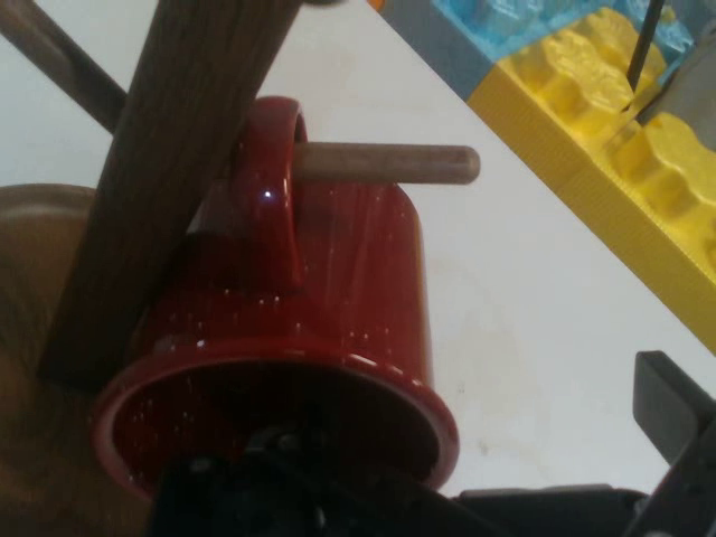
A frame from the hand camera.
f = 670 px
Of the surface at (575, 417) and the surface at (67, 224), the camera is closer to the surface at (67, 224).
Measured in 3D, the distance from the surface at (229, 46) to the surface at (445, 28) is 699 mm.
Seen from the camera, the surface at (229, 46) lies at a depth of 128 mm.
From the viewpoint of this photo, the surface at (452, 95) is 498 mm away.
